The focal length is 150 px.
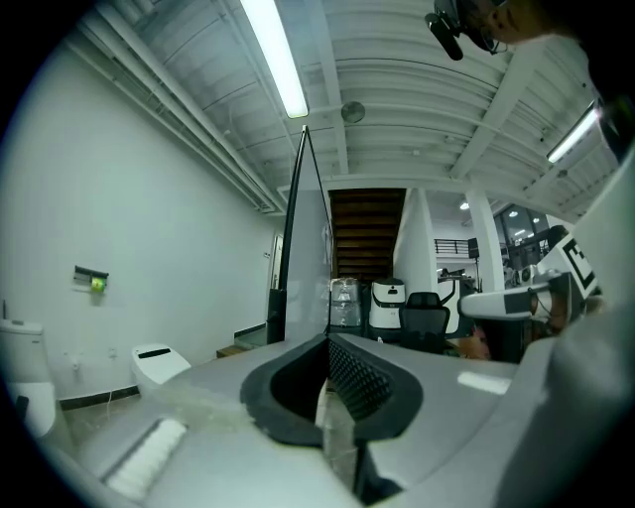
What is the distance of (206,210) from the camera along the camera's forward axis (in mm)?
1614

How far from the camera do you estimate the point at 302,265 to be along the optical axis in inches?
17.85

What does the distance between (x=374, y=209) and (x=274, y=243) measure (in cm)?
221.0

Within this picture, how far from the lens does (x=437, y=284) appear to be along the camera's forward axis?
1.569 metres

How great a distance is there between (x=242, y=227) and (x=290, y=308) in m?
2.370

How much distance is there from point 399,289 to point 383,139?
7.139 feet

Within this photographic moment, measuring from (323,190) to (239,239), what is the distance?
154.7 centimetres

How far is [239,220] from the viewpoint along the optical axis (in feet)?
7.334

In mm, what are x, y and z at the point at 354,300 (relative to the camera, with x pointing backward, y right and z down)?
(-2420, 604, 765)

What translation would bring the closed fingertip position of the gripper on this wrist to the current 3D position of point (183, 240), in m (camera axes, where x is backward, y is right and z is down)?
(-1.207, -1.505, -0.210)

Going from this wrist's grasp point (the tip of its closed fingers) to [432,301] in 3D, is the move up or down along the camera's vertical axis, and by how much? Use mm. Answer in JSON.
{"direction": "down", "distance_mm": 414}

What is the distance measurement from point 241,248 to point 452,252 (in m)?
6.277

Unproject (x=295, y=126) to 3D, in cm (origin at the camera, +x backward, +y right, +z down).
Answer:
(-139.8, -27.0, -147.5)

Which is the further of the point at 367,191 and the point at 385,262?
the point at 385,262

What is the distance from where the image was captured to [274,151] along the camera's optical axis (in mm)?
1759

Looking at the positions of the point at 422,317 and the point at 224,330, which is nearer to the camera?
the point at 422,317

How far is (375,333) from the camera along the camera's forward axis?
2033 mm

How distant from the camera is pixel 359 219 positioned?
8.692 ft

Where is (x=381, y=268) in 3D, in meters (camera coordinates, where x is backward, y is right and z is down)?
(-3.163, 1.389, 0.303)

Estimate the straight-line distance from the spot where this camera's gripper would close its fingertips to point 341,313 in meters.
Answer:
2.508

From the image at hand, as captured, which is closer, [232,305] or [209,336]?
[209,336]

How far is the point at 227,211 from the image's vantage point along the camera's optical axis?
196.6 cm

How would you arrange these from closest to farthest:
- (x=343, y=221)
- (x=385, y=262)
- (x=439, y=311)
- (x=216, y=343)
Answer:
1. (x=439, y=311)
2. (x=216, y=343)
3. (x=343, y=221)
4. (x=385, y=262)

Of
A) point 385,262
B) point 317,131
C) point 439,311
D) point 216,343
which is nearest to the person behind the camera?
point 439,311

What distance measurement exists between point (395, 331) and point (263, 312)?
244.6cm

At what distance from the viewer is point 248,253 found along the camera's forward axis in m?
2.469

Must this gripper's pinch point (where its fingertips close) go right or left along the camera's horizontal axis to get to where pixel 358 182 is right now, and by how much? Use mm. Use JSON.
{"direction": "right", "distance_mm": 546}
